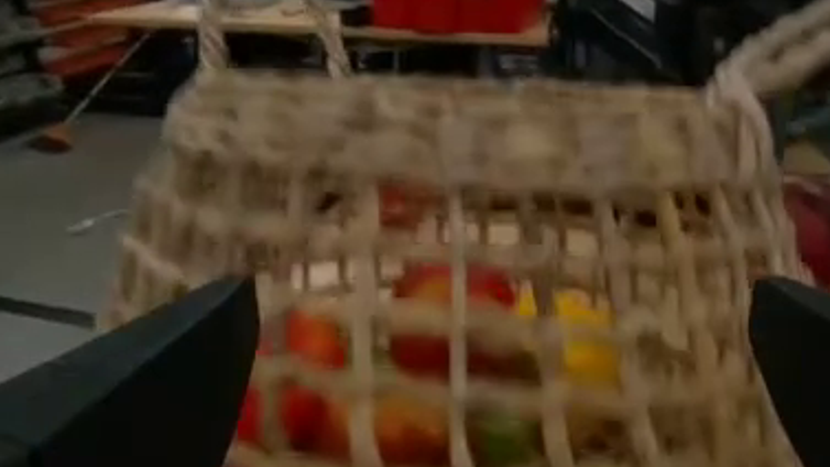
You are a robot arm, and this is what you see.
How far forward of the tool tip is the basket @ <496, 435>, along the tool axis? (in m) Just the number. 0.068
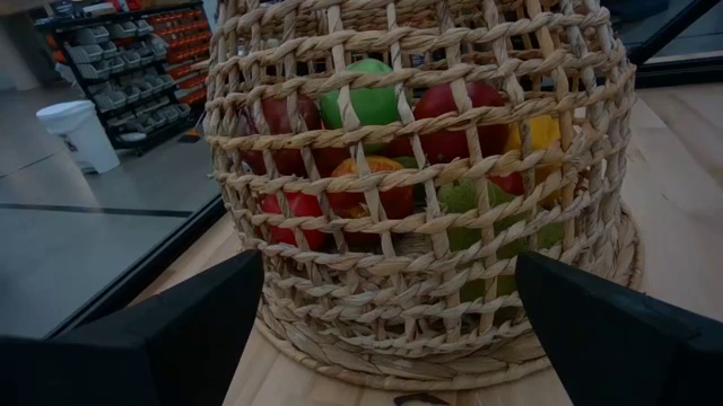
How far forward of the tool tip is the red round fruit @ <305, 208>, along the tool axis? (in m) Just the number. 0.096
